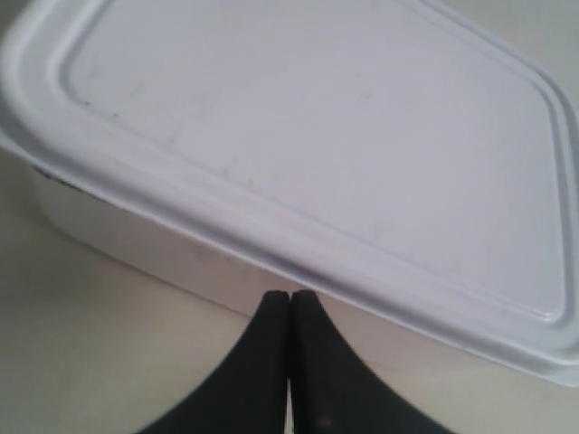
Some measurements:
Question: Moving forward 1.3 cm along where it's aimed, does the hand stay short of the white container seen at (365, 149)? Reply YES or NO.
Answer: YES

Question: in my own camera frame should I move up or down so I'm pointing straight at the white container seen at (365, 149)
Answer: Up, toward the white container seen at (365, 149).

Question: Is the white container seen at (365, 149) on the left or right of the gripper as seen in the photo?
Answer: Right, as far as I can tell.

